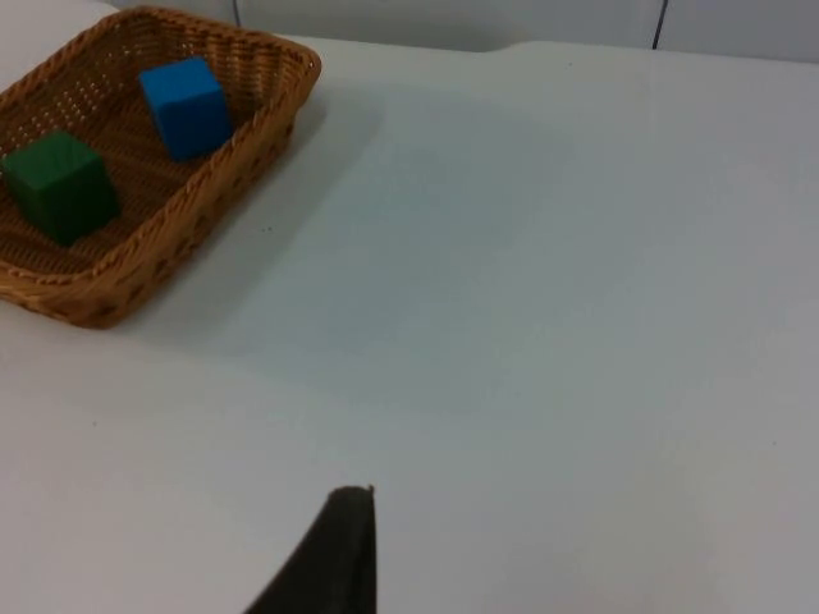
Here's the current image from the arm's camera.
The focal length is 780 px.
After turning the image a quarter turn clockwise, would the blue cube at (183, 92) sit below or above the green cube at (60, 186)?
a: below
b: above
a

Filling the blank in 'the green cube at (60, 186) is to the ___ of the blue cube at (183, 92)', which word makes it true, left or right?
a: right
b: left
b

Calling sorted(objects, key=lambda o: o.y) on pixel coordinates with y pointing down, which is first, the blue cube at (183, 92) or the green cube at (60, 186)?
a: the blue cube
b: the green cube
a

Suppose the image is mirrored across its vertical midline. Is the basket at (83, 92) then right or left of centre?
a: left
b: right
b

